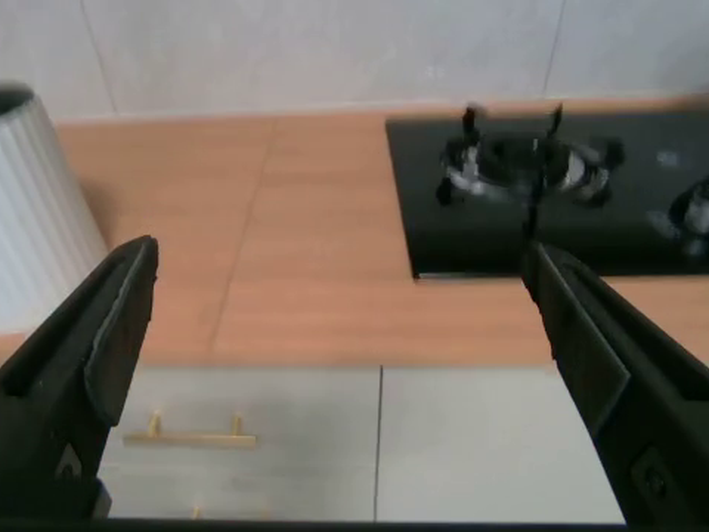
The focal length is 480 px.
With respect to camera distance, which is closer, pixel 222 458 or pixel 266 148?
pixel 222 458

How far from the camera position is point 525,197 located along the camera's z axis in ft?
2.075

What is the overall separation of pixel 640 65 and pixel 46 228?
0.972 m

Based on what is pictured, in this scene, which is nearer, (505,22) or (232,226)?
(232,226)

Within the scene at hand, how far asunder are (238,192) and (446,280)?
1.049 ft

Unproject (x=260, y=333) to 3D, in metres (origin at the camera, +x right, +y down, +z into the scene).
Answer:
(-0.090, 0.064, 0.449)

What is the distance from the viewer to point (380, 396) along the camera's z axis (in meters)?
0.509

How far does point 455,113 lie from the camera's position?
0.873m

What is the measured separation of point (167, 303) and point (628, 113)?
81.0 centimetres

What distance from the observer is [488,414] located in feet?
1.758

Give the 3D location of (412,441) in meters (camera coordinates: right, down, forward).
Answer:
(0.067, 0.206, 0.574)

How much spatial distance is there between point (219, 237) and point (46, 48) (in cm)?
58.8

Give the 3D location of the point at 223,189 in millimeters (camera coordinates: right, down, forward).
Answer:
(-185, -107, 664)

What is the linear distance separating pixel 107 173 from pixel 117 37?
29.0 centimetres

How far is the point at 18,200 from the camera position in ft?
1.253

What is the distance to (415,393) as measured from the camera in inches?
19.89

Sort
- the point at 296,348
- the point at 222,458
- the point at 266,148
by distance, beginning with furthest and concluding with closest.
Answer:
the point at 266,148 > the point at 222,458 > the point at 296,348

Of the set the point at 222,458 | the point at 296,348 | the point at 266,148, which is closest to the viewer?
the point at 296,348

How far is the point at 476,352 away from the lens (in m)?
0.444

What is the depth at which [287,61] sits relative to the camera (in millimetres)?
850

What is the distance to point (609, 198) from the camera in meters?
0.637

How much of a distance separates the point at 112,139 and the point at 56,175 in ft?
1.416

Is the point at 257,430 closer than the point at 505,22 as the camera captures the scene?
Yes
